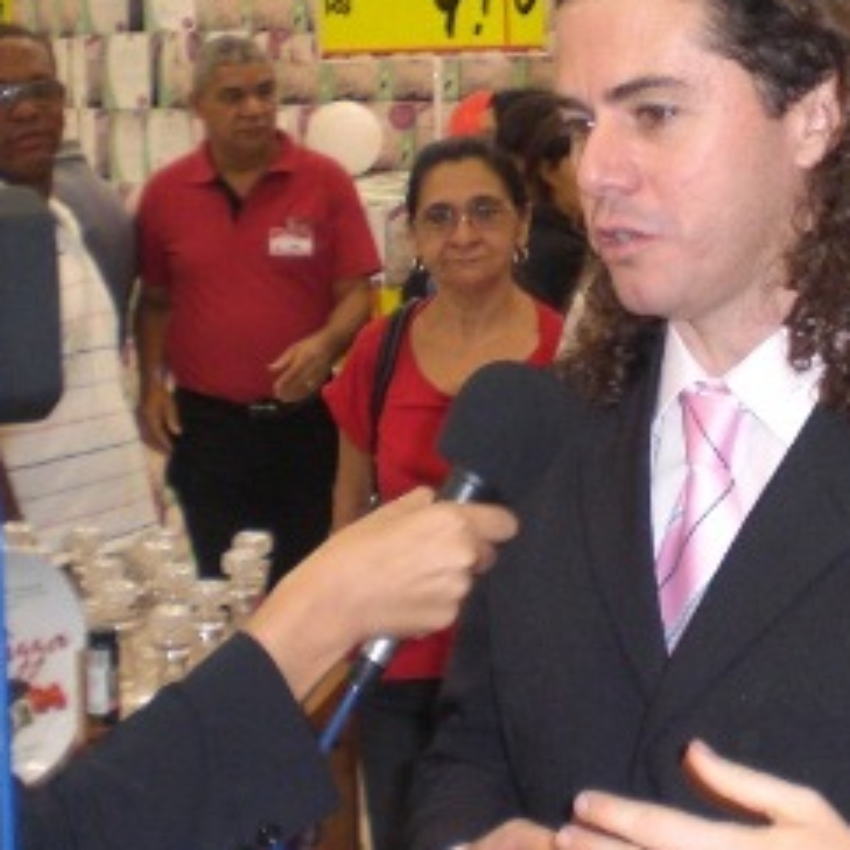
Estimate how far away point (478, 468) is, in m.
1.271
